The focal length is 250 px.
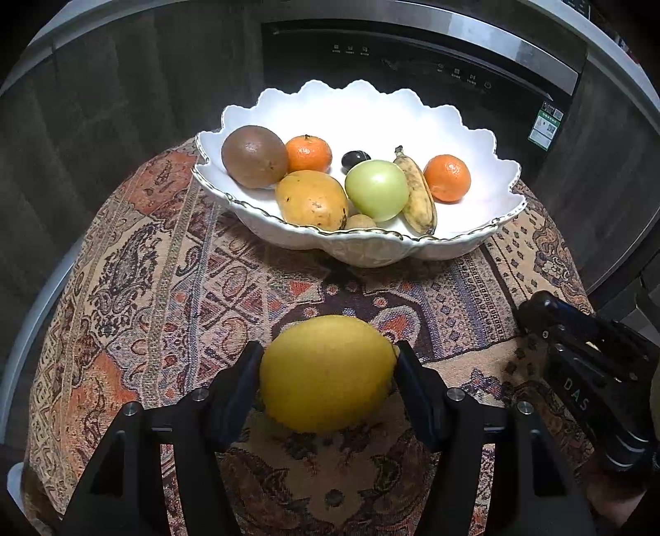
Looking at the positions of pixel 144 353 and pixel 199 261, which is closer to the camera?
pixel 144 353

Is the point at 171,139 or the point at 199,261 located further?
the point at 171,139

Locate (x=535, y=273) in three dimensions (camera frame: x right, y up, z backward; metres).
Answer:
(0.198, 0.006, -0.181)

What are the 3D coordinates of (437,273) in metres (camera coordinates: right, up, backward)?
(0.084, 0.005, -0.181)

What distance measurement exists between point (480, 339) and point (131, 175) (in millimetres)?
449

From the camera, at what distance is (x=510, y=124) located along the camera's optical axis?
0.930ft

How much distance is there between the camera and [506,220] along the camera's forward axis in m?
0.135

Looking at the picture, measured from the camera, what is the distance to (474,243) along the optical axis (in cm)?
12.2

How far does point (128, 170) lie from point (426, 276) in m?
0.472

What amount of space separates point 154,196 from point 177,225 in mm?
78

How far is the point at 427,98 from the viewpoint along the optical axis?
0.332 metres

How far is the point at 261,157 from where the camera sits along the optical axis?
0.554 ft

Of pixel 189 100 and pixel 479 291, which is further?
pixel 189 100

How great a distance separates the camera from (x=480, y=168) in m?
0.199

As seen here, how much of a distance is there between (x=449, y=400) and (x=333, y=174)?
219mm

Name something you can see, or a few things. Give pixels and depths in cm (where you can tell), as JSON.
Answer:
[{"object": "small dark fruit", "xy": [356, 159]}, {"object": "banana", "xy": [419, 194], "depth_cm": 18.2}, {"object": "green apple", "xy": [376, 190], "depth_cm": 16.5}, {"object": "yellow lemon", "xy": [328, 373], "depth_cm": 8.6}, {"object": "white scalloped bowl", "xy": [371, 252], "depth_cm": 12.1}, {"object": "mango", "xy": [312, 200], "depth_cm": 16.0}]

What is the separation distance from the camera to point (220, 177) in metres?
0.170

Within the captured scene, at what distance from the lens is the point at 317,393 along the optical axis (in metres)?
0.086
